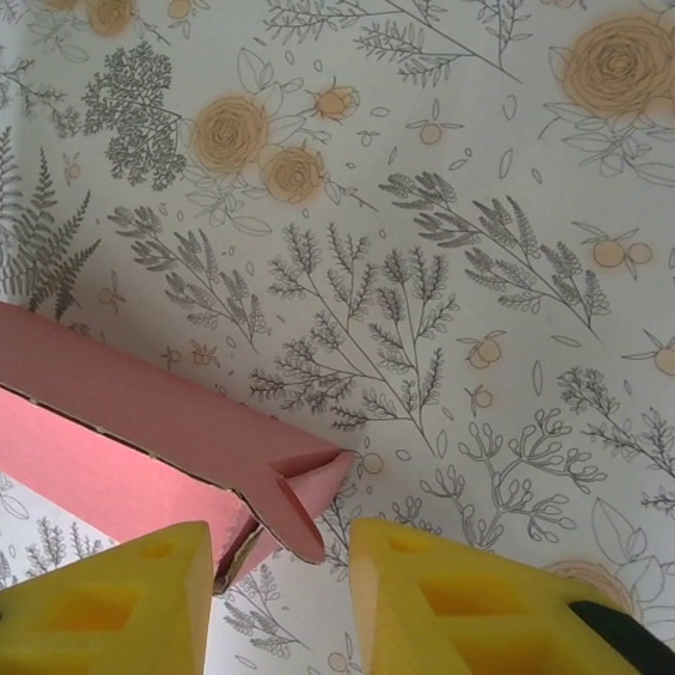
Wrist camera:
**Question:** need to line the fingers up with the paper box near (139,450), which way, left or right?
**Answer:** left

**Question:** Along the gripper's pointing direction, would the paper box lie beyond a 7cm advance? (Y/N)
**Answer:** N.

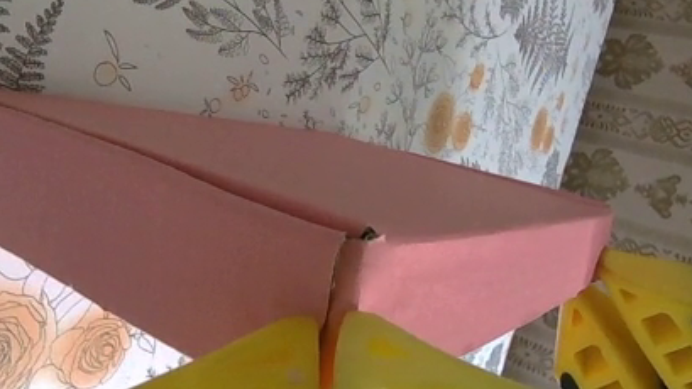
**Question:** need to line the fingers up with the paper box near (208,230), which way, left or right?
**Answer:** left

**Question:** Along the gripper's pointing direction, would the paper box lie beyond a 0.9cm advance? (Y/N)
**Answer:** Y.

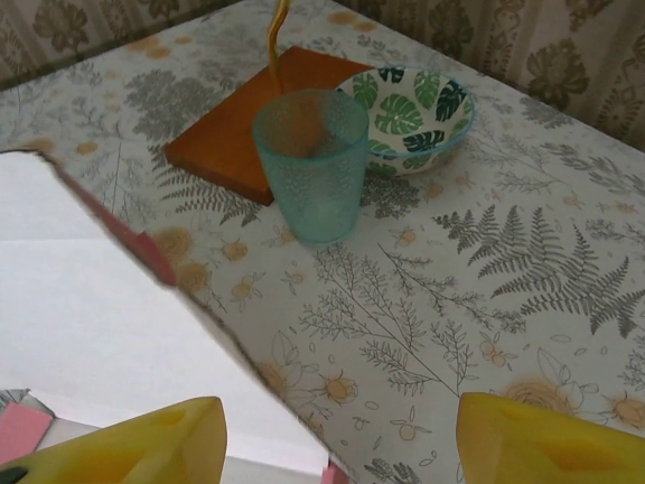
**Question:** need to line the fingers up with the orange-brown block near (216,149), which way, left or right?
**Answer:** left

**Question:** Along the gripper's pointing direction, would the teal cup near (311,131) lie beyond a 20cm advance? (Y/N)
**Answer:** Y.

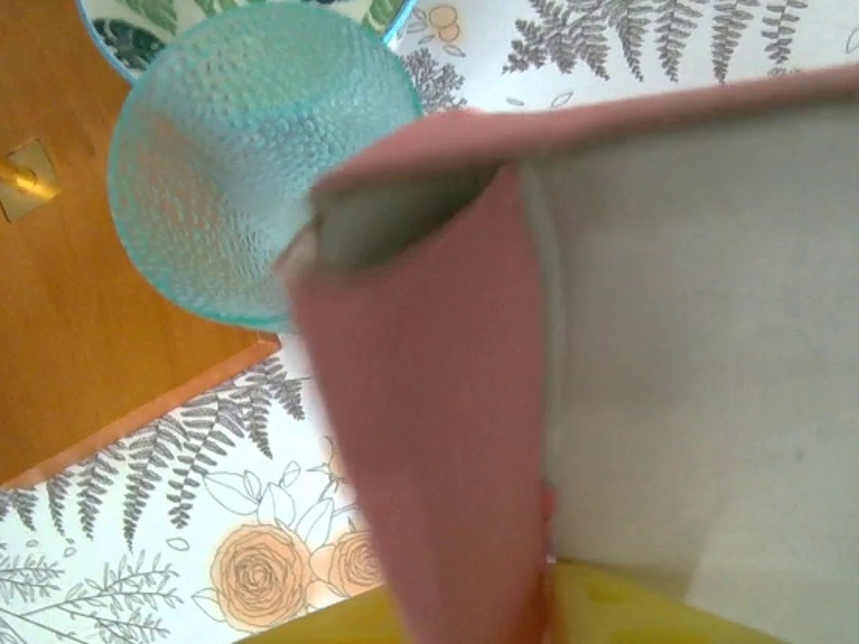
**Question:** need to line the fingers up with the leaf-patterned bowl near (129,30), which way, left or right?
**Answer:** left

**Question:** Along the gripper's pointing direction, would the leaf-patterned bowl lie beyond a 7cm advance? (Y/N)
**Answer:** Y.

